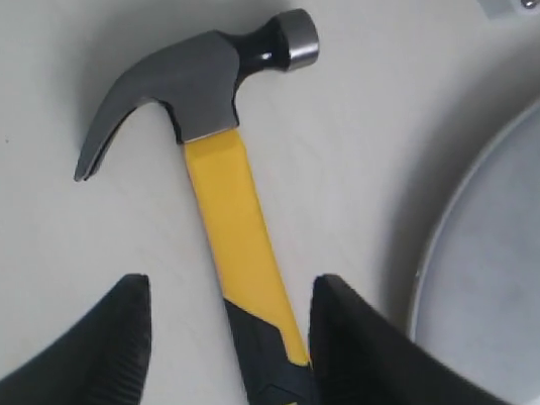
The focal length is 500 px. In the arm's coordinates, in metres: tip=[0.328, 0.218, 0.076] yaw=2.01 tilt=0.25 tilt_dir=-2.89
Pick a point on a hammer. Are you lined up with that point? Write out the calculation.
Hammer: pixel (231, 223)
Where the gripper would land: (216, 230)
Error right in the picture ≈ 0.006 m
Error up in the picture ≈ 0.003 m
Picture right, in the arm's axes = (cos(yaw), sin(yaw)) = (cos(2.01), sin(2.01)) = (-0.425, 0.905)
Picture up, in the arm's axes = (-sin(yaw), cos(yaw)) = (-0.905, -0.425)
Move = error right × picture right + error up × picture up = 0.006 × (-0.425, 0.905) + 0.003 × (-0.905, -0.425) = (-0.005, 0.004) m
Goal = tip + move = (0.328, 0.218) + (-0.005, 0.004) = (0.323, 0.222) m
Length of the move = √((-0.005)² + 0.004²) = 0.006 m
Lined up (within 0.02 m)? 0.006 < 0.02, so yes
